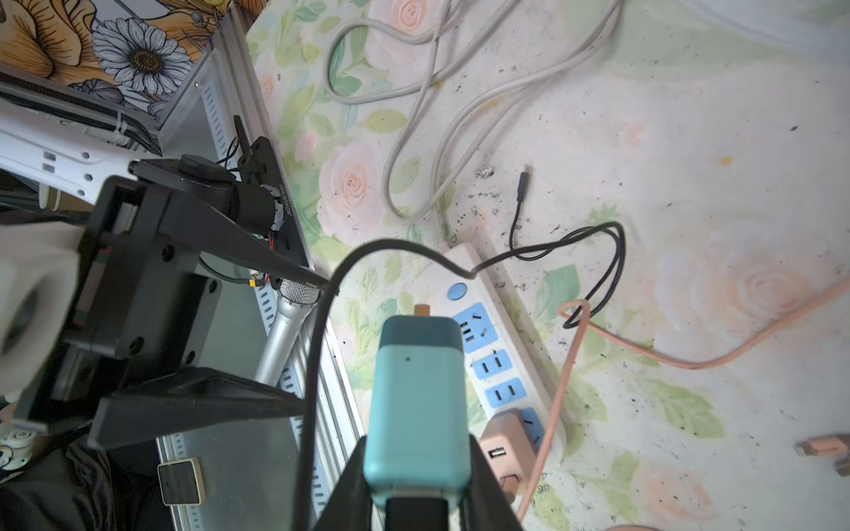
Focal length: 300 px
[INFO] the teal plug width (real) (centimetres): 2.5
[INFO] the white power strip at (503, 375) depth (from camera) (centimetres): 25.4
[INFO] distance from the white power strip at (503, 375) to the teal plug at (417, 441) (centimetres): 20.1
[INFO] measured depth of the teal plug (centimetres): 7.2
